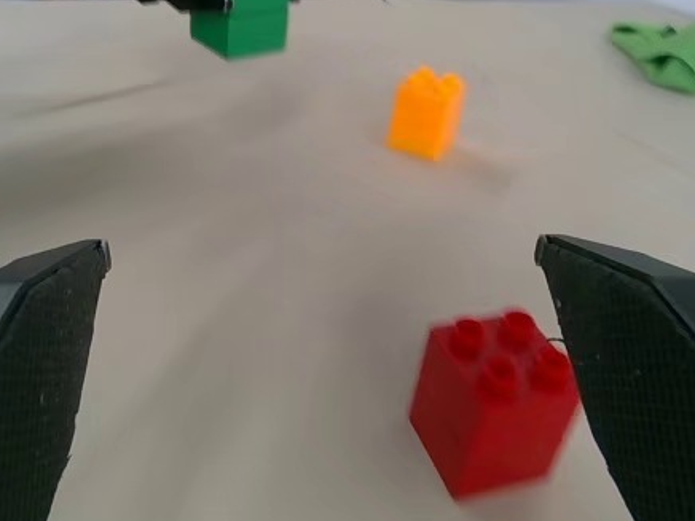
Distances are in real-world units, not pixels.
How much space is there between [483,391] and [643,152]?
294 millimetres

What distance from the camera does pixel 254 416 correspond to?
0.628 ft

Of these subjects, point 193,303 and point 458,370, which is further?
point 193,303

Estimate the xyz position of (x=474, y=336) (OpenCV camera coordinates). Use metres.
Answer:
(0.034, 0.020, 0.177)

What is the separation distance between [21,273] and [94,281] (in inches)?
0.73

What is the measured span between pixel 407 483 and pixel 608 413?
104 mm

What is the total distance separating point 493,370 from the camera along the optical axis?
0.17m

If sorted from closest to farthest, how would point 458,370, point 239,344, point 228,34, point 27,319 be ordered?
1. point 27,319
2. point 458,370
3. point 239,344
4. point 228,34

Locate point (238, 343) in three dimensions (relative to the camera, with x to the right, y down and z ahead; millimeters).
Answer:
(-38, 28, 216)

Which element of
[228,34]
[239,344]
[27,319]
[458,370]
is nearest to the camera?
[27,319]

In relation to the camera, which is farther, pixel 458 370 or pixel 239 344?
pixel 239 344

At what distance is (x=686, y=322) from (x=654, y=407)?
0.01 meters

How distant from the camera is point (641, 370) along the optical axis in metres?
0.08

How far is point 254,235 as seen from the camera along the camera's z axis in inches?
10.66

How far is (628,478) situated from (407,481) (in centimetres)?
10.5

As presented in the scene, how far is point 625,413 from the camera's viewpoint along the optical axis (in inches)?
3.26

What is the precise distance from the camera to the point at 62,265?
80mm

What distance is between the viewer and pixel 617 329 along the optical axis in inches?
3.32

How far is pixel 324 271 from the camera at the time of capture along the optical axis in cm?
25.6

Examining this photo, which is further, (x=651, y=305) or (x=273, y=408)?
(x=273, y=408)

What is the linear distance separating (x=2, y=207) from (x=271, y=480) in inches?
7.35

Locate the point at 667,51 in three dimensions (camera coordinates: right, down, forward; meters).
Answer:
(0.262, -0.172, 0.520)

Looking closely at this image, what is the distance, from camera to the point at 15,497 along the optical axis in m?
0.07
